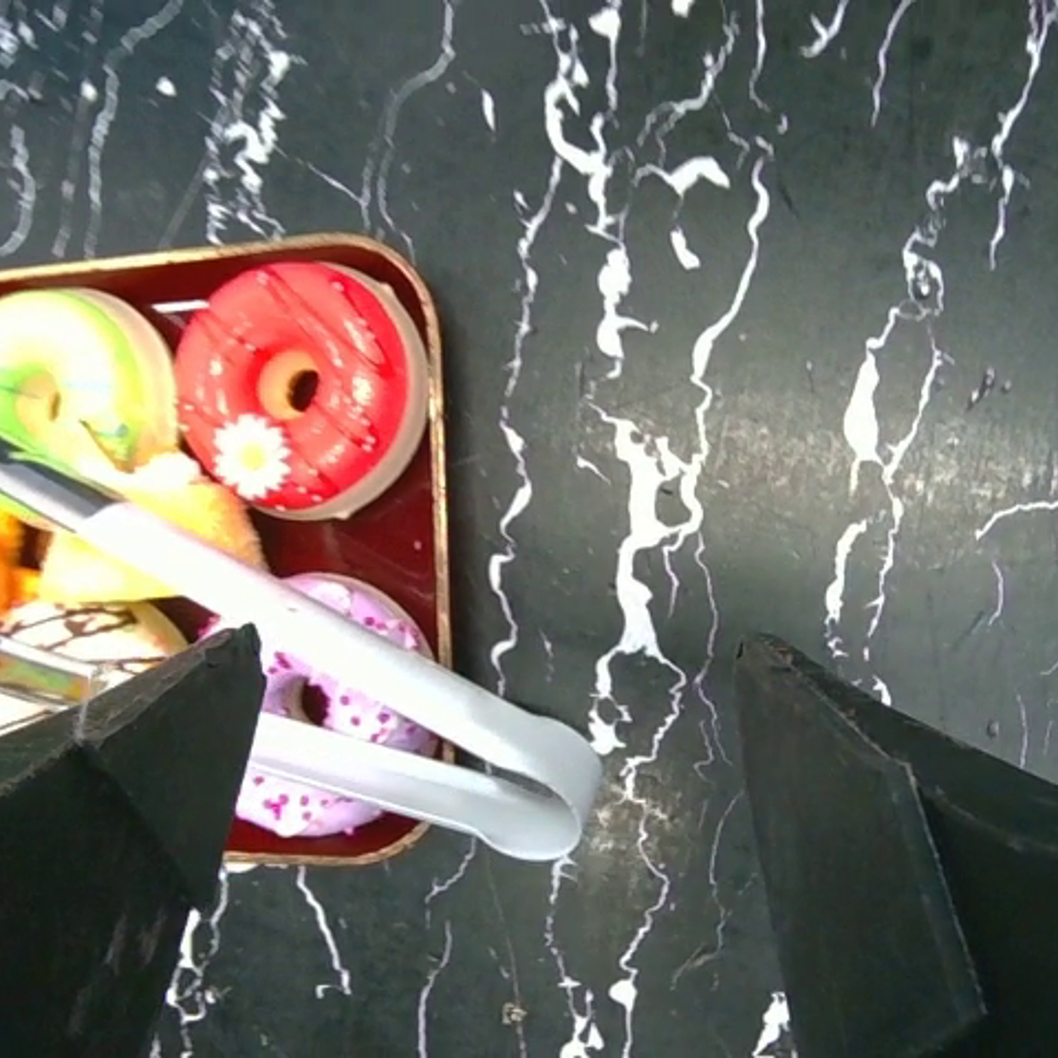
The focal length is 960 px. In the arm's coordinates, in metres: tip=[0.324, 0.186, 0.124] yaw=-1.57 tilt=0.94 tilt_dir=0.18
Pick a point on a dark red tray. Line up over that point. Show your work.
Dark red tray: at (384, 549)
Spot straight below the gripper: (602, 620)
Error right in the image ≈ -0.061 m
Error up in the image ≈ 0.020 m
Image right, in the arm's axes = (cos(yaw), sin(yaw)) = (cos(-1.57), sin(-1.57)) = (0.001, -1.000)
Image up, in the arm's axes = (-sin(yaw), cos(yaw)) = (1.000, 0.001)
Move = error right × image right + error up × image up = -0.061 × (0.001, -1.000) + 0.020 × (1.000, 0.001) = (0.020, 0.061) m
New position = tip + move = (0.324, 0.186) + (0.020, 0.061) = (0.344, 0.247) m
Length of the move = √(0.020² + 0.061²) = 0.064 m
Already lined up (within 0.02 m)? 0.064 ≥ 0.02, so no
